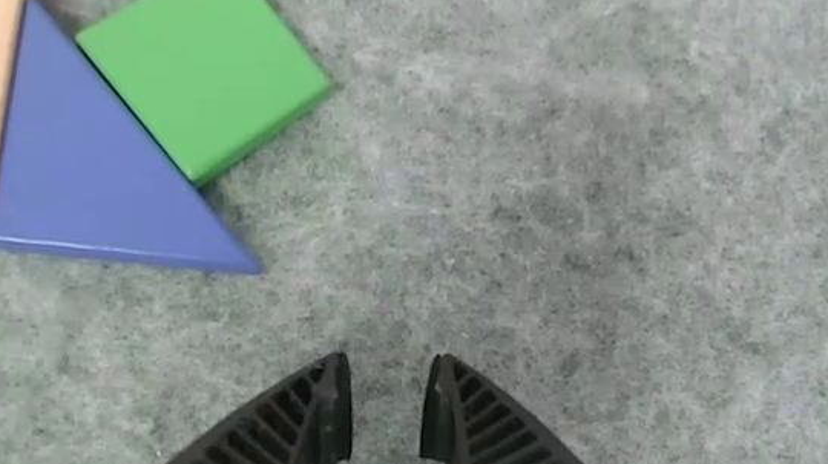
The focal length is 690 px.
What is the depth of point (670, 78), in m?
0.172
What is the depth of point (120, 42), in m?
0.134
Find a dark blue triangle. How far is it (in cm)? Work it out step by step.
Position in the image: (91, 167)
Endpoints: (10, 248), (147, 132)
Span in pixels = √((147 − 10)² + (248 − 132)²) = 180 px
True span ≈ 3.2 cm
Depth = focal length × true span ÷ span in pixels = 690 × 3.2 ÷ 180 = 12.3 cm
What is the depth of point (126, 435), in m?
0.134
